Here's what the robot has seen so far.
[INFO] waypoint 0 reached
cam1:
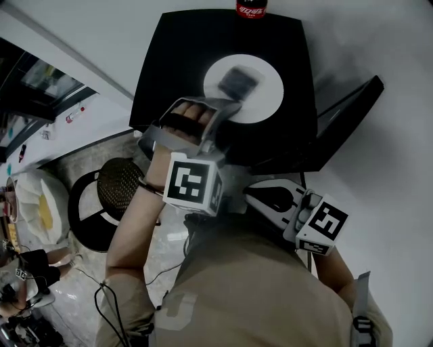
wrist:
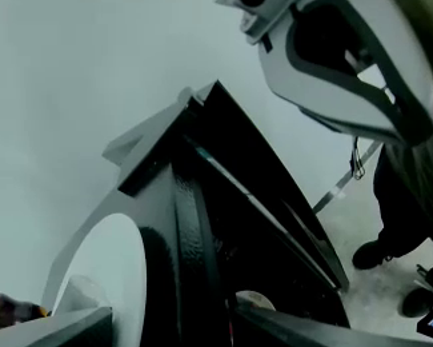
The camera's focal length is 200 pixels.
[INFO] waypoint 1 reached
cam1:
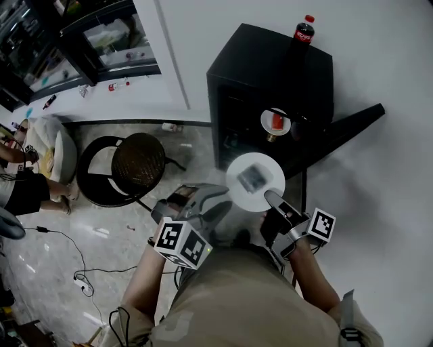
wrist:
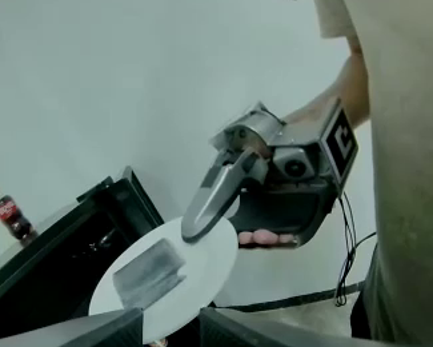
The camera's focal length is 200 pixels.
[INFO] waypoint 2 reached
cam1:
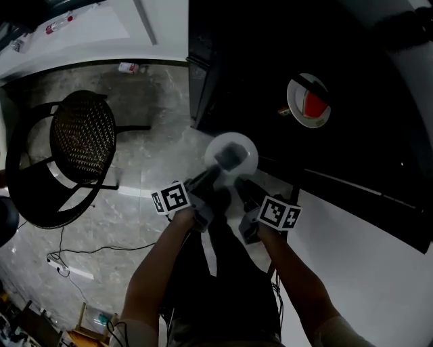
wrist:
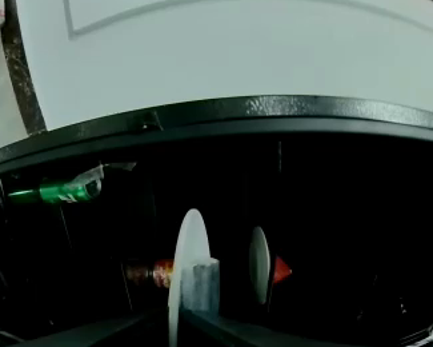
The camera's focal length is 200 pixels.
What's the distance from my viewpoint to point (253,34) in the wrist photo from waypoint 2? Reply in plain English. Along the camera's viewing axis, point (253,34) in the wrist photo from waypoint 2 is 45.1 centimeters out.
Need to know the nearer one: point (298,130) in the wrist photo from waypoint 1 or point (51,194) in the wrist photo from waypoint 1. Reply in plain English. When point (298,130) in the wrist photo from waypoint 1 and point (51,194) in the wrist photo from waypoint 1 are compared by distance to the camera, the closer is point (298,130) in the wrist photo from waypoint 1.
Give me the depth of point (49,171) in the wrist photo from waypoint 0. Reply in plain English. The z-distance from the camera to point (49,171) in the wrist photo from waypoint 0 is 41.9 centimeters.
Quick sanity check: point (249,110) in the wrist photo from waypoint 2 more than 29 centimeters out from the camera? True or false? false
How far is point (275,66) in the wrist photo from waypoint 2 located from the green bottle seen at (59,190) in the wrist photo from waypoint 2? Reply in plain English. The estimated distance from the green bottle seen at (59,190) in the wrist photo from waypoint 2 to point (275,66) in the wrist photo from waypoint 2 is 53.0 centimeters.
